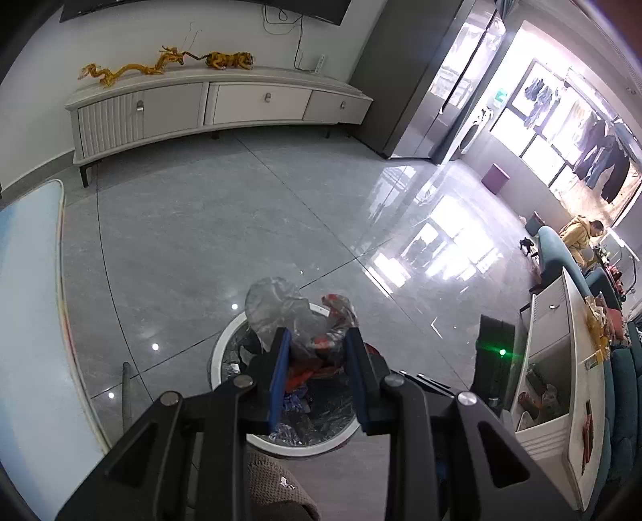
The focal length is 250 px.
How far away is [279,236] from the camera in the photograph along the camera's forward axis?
2.779 ft

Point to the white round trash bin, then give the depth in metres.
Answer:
[218,353], 0.315 metres

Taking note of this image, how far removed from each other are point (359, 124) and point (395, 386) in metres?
1.910

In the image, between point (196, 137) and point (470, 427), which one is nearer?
point (470, 427)

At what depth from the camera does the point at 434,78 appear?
1.088 meters

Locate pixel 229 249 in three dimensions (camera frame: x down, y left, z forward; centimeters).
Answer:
(-6.8, 28.0, 74.7)

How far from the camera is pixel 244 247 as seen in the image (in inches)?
30.36

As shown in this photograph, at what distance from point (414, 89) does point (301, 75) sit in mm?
746

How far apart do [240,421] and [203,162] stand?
116.1 centimetres

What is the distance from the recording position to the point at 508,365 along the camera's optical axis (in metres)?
0.120

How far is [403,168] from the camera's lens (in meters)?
1.690

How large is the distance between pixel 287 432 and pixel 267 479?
0.210m

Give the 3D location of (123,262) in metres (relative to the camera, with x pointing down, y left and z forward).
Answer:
(-0.025, 0.592, 0.580)

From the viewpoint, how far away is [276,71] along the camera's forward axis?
101.3 cm

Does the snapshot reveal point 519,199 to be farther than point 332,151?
Yes

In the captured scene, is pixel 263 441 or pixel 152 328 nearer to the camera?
pixel 263 441

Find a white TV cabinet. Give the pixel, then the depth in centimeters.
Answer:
(216,104), 86.7 centimeters

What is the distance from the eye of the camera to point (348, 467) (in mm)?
466

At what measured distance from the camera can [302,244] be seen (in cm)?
86.1
